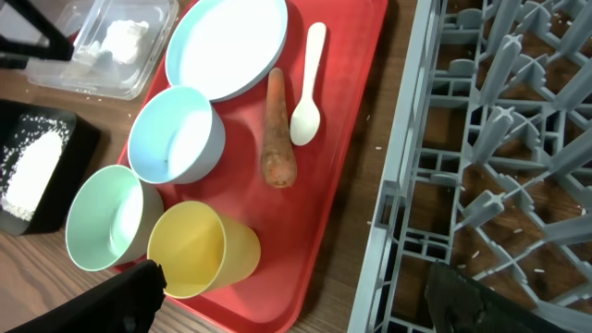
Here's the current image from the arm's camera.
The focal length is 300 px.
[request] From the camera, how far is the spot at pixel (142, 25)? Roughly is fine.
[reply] Around 452 mm.
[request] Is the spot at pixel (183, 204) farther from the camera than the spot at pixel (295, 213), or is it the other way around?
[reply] The spot at pixel (295, 213).
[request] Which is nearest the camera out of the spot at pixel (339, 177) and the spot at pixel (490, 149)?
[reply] The spot at pixel (490, 149).
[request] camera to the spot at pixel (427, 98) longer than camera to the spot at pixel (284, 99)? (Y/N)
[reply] N.
